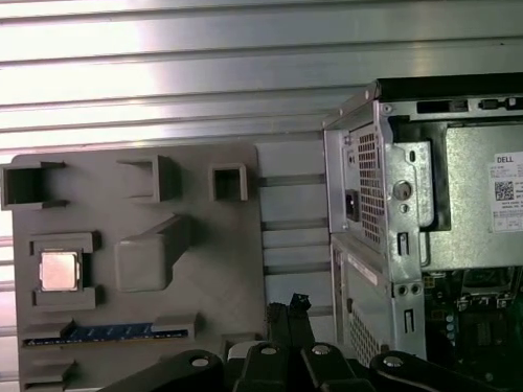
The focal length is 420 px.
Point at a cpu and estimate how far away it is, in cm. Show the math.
Location: (59, 269)
Endpoints: (59, 251), (59, 291)
Size in the image = 291 − 251 = 40 px
Physical size ≈ 3.4 cm
Distance = focal length × physical size / size in the image = 420 × 3.4 / 40 = 35.7 cm
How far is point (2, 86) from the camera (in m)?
0.377
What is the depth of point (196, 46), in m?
0.381
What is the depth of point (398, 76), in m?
0.383
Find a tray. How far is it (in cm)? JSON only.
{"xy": [211, 269], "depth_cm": 36.8}
